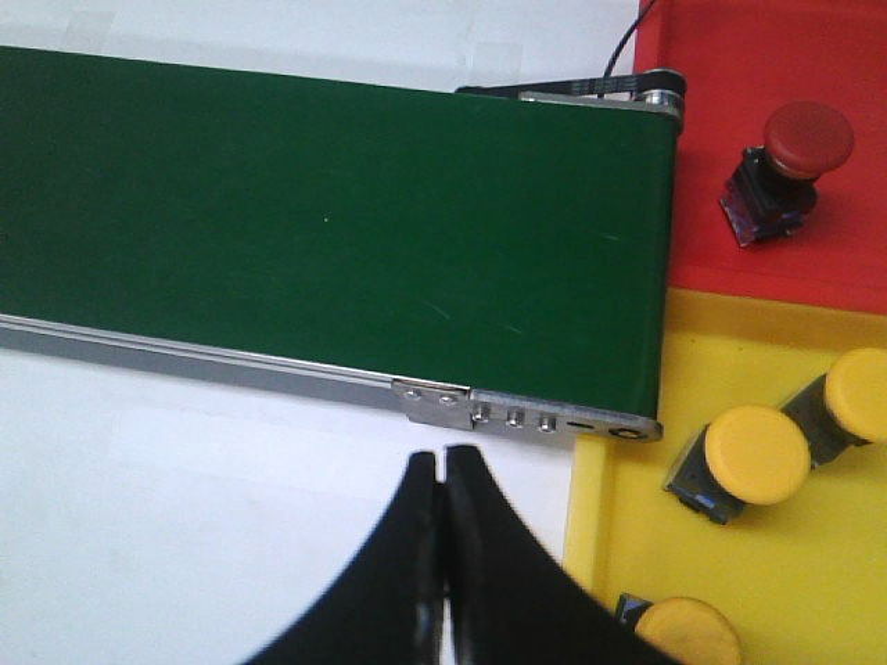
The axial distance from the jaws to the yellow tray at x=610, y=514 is 17.2 centimetres.
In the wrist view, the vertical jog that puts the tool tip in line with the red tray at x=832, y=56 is 7.2 centimetres up.
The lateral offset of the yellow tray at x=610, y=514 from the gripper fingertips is 7.7 centimetres to the right.
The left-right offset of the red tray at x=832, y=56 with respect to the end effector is 23.1 centimetres to the right.
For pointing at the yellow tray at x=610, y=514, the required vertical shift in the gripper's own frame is down.
